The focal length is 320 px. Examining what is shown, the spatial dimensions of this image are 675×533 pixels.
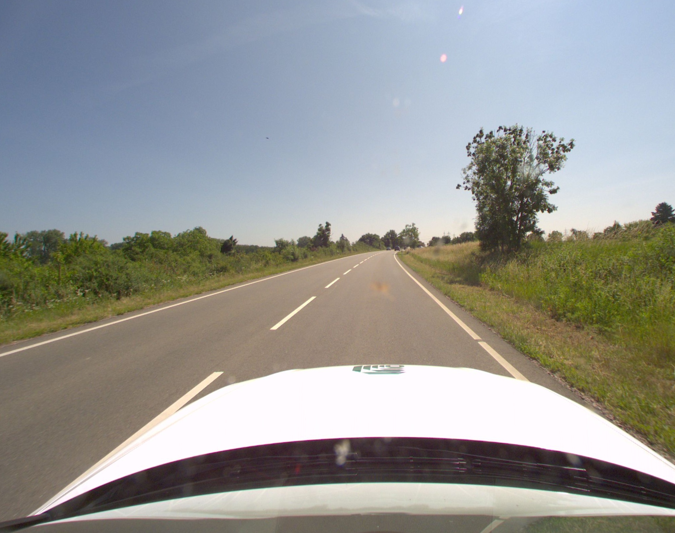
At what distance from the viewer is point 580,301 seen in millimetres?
6469

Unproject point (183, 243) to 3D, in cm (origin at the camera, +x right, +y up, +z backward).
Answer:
(-2829, 439, -6285)

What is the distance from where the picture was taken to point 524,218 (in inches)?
623

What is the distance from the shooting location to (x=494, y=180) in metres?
15.2

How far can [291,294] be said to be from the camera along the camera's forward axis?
10.4 m

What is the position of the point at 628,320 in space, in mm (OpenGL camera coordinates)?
(4998, -926, -4962)

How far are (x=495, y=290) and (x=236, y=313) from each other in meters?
8.17

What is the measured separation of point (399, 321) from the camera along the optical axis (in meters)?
6.35

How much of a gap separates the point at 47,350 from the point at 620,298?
34.5 feet

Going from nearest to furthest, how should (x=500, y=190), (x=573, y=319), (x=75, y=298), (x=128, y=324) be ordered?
(x=573, y=319) < (x=128, y=324) < (x=75, y=298) < (x=500, y=190)

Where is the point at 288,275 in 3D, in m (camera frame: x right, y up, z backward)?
(-2.51, -0.43, -17.73)

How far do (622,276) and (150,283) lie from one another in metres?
15.1

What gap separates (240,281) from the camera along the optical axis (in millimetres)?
14969

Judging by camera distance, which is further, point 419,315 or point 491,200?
point 491,200

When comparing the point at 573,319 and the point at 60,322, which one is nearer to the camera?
the point at 573,319

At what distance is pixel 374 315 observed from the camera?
6.92 m

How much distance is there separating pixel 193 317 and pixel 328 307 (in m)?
2.97

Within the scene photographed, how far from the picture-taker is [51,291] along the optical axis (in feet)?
33.9

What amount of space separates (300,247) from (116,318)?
34.7 m

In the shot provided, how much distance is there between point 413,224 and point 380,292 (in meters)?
53.6

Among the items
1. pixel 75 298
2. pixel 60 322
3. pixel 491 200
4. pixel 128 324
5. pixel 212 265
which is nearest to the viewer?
pixel 128 324

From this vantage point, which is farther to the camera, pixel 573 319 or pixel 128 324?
pixel 128 324

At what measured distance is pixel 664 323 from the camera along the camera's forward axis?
4397 mm
